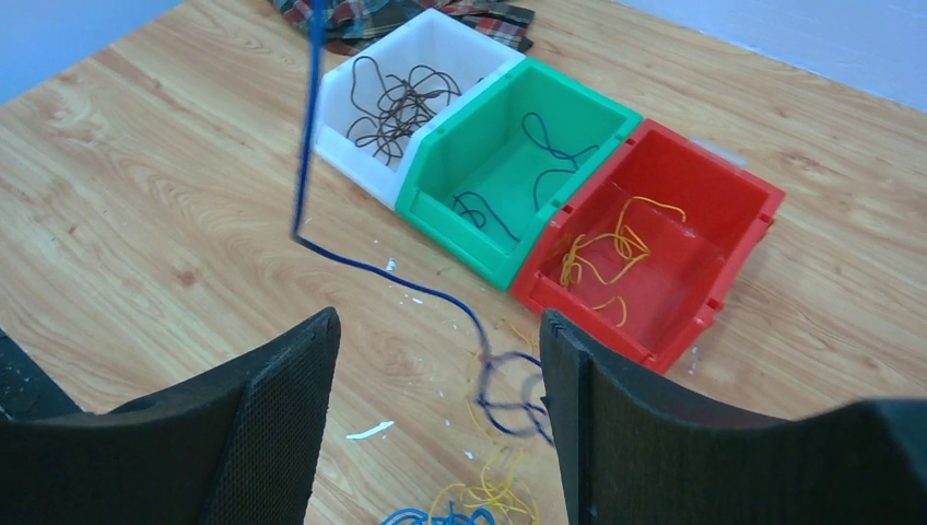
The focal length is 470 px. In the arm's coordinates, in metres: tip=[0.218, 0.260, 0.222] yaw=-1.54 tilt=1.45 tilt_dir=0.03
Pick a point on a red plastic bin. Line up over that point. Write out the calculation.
Red plastic bin: at (673, 284)
Going straight down, the gripper lands at: (451, 455)
Error right in the image ≈ 0.183 m
Error up in the image ≈ 0.131 m
Image right, in the arm's axes = (cos(yaw), sin(yaw)) = (cos(-1.54), sin(-1.54)) = (0.031, -1.000)
Image up, in the arm's axes = (-sin(yaw), cos(yaw)) = (1.000, 0.031)
Move = error right · image right + error up · image up = 0.183 · (0.031, -1.000) + 0.131 · (1.000, 0.031) = (0.137, -0.179) m
Target = tip + move = (0.218, 0.260) + (0.137, -0.179) = (0.355, 0.081) m
Length of the move = √(0.137² + (-0.179)²) = 0.225 m
Already lined up (within 0.02 m)? 0.225 ≥ 0.02, so no
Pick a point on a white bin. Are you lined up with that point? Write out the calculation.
White bin: at (433, 41)
Going straight down, the gripper lands at: (451, 455)
Error right in the image ≈ -0.022 m
Error up in the image ≈ 0.379 m
Image right, in the arm's axes = (cos(yaw), sin(yaw)) = (cos(-1.54), sin(-1.54)) = (0.031, -1.000)
Image up, in the arm's axes = (-sin(yaw), cos(yaw)) = (1.000, 0.031)
Move = error right · image right + error up · image up = -0.022 · (0.031, -1.000) + 0.379 · (1.000, 0.031) = (0.378, 0.034) m
Target = tip + move = (0.218, 0.260) + (0.378, 0.034) = (0.596, 0.294) m
Length of the move = √(0.378² + 0.034²) = 0.380 m
Lined up (within 0.02 m)? 0.380 ≥ 0.02, so no
